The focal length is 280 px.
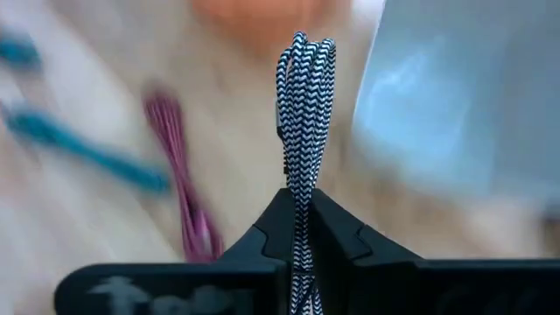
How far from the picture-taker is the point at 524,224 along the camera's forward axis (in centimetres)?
23.0

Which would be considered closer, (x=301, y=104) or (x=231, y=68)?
(x=301, y=104)

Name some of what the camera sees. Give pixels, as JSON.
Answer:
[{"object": "black-and-white braided USB cable", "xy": [304, 114]}]

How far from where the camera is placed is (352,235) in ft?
0.225

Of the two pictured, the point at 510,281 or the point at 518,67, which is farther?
the point at 518,67

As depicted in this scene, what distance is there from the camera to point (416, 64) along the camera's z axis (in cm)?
28.3

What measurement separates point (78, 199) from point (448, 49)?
1.250ft

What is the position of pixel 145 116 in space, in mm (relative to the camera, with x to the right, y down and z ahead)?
(-129, -38, 275)

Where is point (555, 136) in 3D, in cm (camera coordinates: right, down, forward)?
(18.9, -1.4, 19.2)

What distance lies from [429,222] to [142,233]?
24.0 cm

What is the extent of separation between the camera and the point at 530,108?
0.221m

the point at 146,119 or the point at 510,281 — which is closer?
the point at 510,281

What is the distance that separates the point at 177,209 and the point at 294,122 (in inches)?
7.08

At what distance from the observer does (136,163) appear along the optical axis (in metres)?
0.260

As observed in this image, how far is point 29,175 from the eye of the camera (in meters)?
0.258

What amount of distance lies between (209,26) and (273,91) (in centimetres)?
10.8

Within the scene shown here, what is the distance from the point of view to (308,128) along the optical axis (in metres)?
0.099

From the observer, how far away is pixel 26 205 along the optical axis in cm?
24.9
